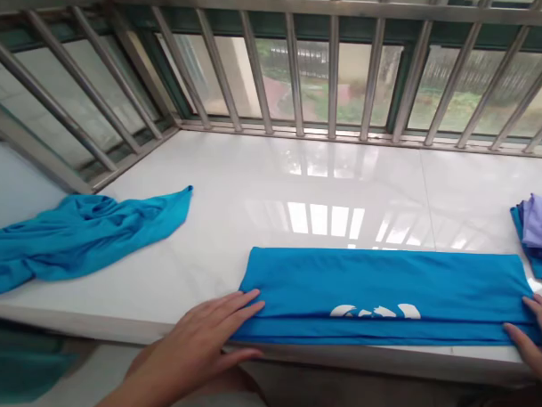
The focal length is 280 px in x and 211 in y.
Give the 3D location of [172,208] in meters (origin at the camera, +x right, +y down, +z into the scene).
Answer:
(-0.201, 0.011, 0.686)

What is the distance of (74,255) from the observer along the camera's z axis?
0.610 m

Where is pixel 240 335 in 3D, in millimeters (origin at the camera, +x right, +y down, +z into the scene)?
(-38, 267, 468)

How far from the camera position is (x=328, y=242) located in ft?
4.935

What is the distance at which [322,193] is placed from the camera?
1191 mm

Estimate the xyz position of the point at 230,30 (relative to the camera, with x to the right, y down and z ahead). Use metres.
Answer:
(-0.089, -0.543, 0.669)

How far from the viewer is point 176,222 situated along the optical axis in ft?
2.158

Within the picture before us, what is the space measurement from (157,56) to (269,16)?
0.383 m

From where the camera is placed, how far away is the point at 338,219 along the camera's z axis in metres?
1.306

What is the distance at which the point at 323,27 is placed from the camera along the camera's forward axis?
0.567 metres

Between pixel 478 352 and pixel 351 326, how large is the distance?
19.5 cm

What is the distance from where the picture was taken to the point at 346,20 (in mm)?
561

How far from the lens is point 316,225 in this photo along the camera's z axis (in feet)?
4.679

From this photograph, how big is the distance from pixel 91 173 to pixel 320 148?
612 millimetres

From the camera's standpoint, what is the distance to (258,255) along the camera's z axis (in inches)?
20.97
